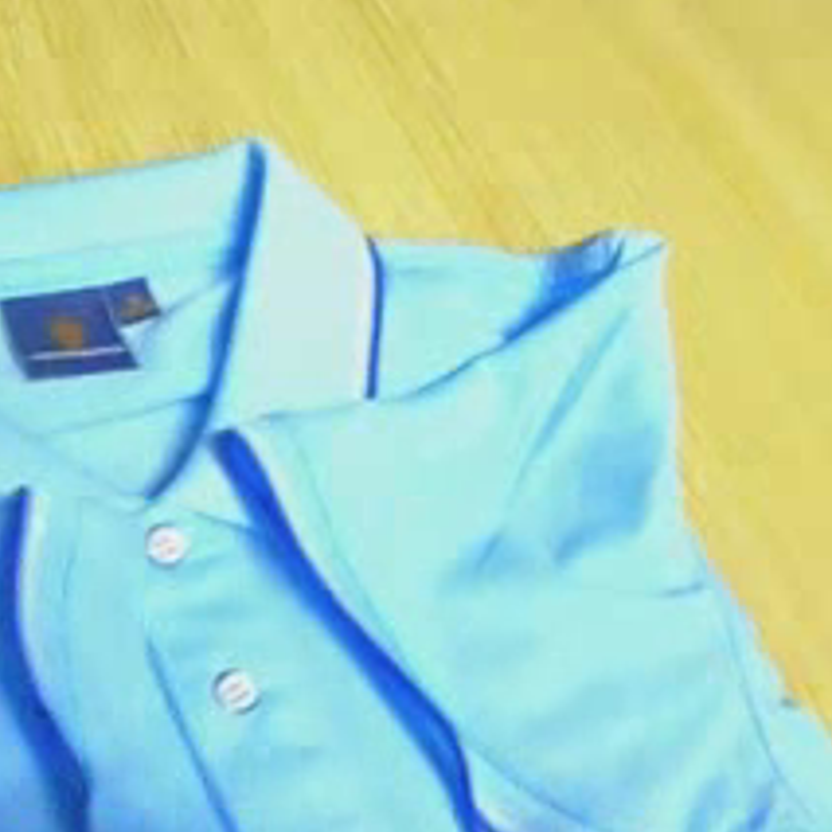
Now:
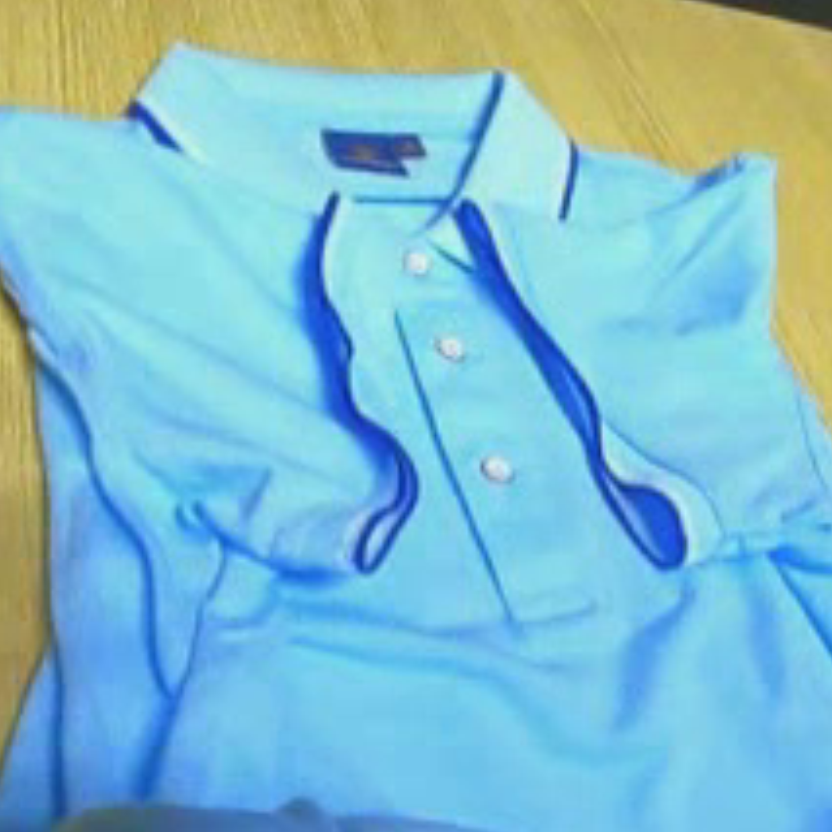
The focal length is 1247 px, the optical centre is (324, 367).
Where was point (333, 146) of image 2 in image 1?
[19, 332]
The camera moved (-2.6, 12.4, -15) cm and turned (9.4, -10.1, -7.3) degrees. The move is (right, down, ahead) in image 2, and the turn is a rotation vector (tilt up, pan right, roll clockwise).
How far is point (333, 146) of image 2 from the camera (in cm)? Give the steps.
Match in image 1: (19, 332)
Lens distortion: too large to triangulate
Depth by eye ≈ 45.7 cm
